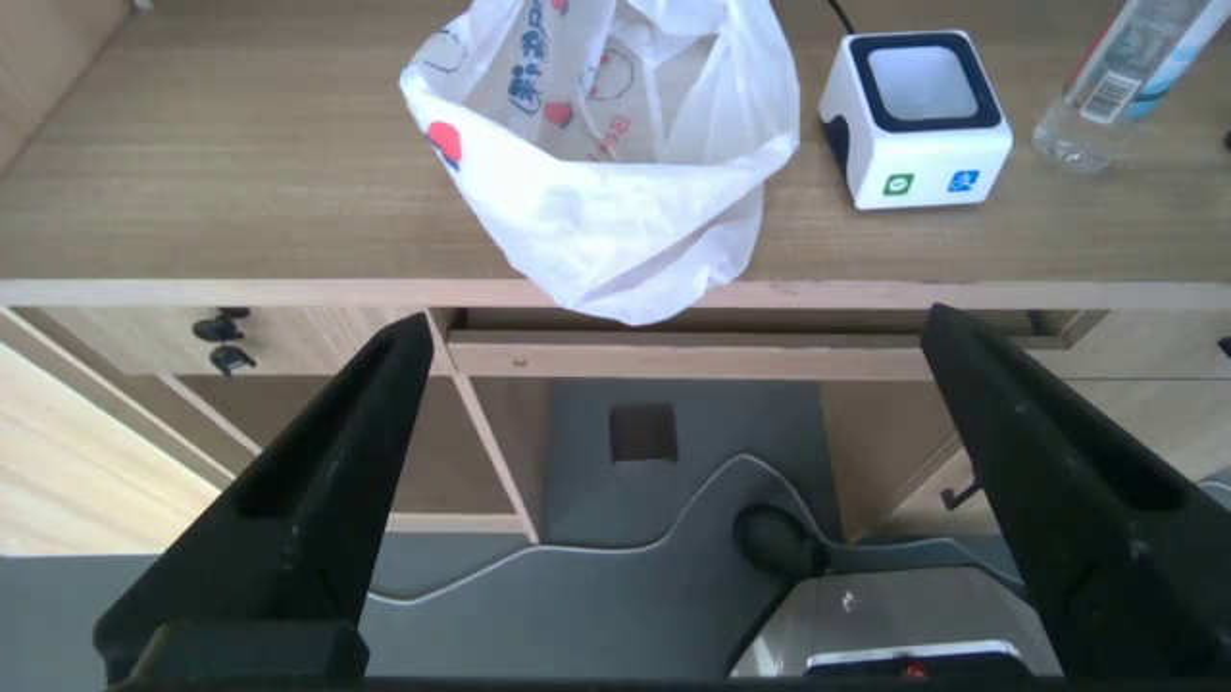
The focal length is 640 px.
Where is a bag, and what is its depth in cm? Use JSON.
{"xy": [604, 108], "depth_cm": 50.1}
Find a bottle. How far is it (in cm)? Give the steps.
Position in the image: (1160, 31)
Opposite edges: (1094, 44), (1160, 97)
Span in the image = √((1160 − 1094)² + (97 − 44)²) = 85 px
Physical span ≈ 5.6 cm
Depth = focal length × physical span ÷ span in the image = 640 × 5.6 ÷ 85 = 42.2 cm
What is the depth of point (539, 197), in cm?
34.6
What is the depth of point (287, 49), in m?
0.554
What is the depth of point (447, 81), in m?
0.373
